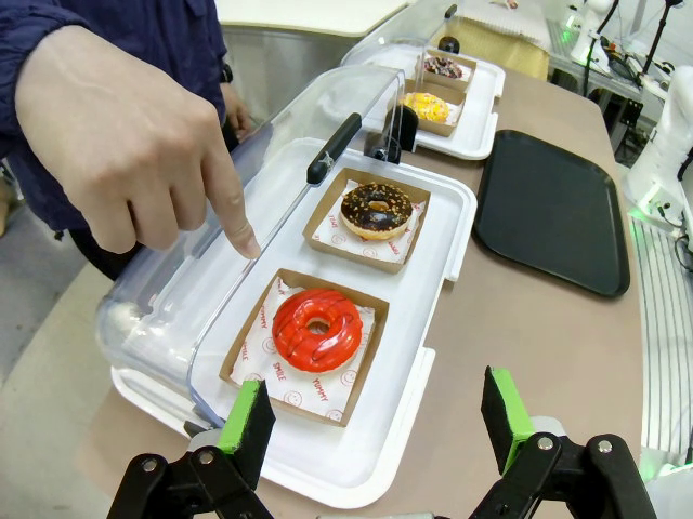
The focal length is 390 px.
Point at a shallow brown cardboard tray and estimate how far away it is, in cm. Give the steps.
Location: (417, 195)
Opposite edges: (318, 203), (418, 234)
Span in pixels = sqrt((418 - 318)**2 + (234 - 203)**2) = 105 px
Real span ~ 13.7 cm
Depth = focal length * real span / span in pixels = 390 * 13.7 / 105 = 50.9 cm
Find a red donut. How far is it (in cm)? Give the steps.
Location: (314, 351)
Opposite edges: (287, 359), (348, 298)
Span in pixels = sqrt((348 - 287)**2 + (359 - 298)**2) = 86 px
Real span ~ 8.9 cm
Depth = focal length * real span / span in pixels = 390 * 8.9 / 86 = 40.4 cm
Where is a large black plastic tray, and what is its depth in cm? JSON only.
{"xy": [547, 215], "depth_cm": 56.4}
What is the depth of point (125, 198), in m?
0.161
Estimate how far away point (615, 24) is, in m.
1.671
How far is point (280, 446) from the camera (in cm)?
34.2
